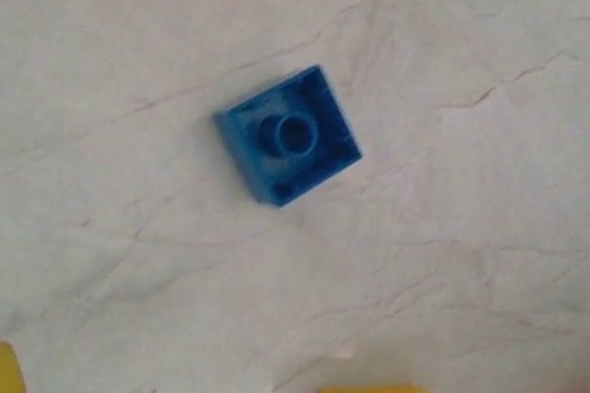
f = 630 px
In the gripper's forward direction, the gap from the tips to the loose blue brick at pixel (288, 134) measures 4.0 in.
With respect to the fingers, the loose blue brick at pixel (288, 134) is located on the left.
